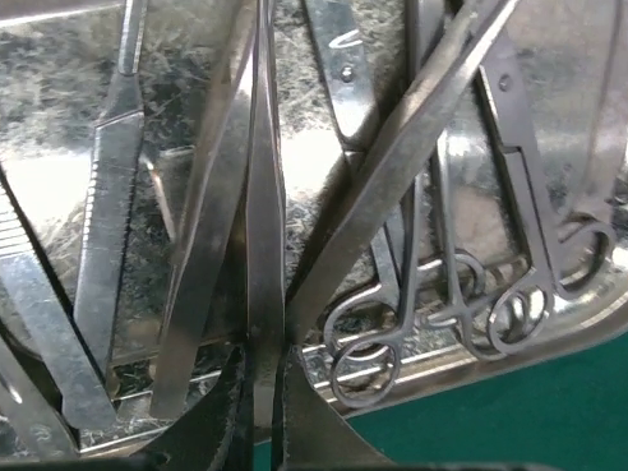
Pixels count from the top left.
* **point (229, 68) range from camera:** 106 millimeters
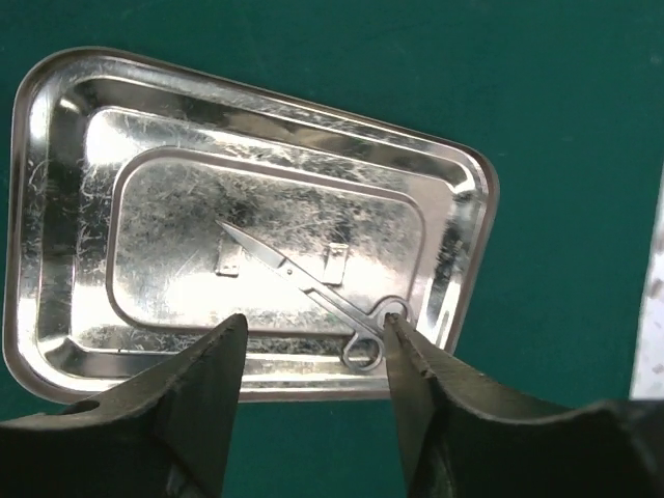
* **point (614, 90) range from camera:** 277 millimeters
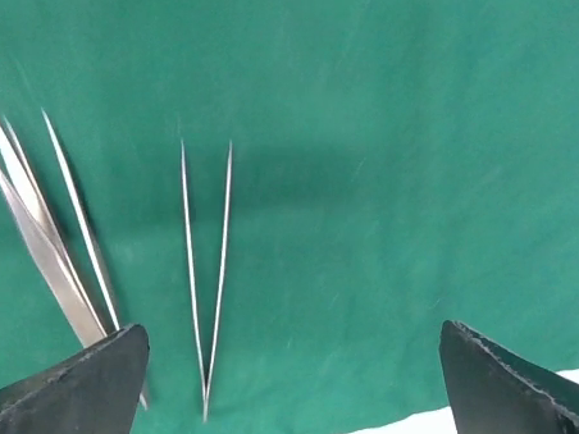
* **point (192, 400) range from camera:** 241 millimeters
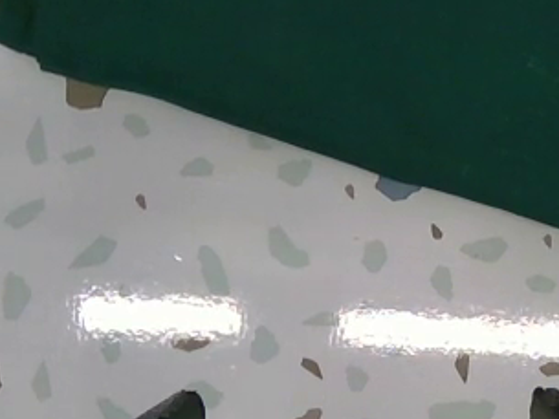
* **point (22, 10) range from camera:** 251 millimeters
